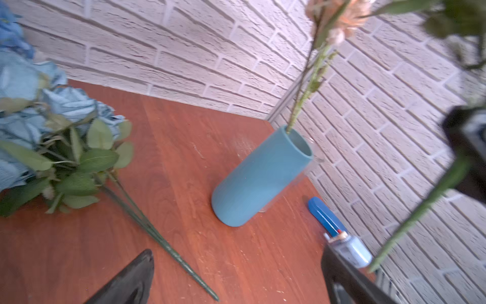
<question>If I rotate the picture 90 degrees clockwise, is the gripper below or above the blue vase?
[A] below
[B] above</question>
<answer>[B] above</answer>
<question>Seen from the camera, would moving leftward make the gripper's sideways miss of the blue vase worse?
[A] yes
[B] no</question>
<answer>[A] yes</answer>
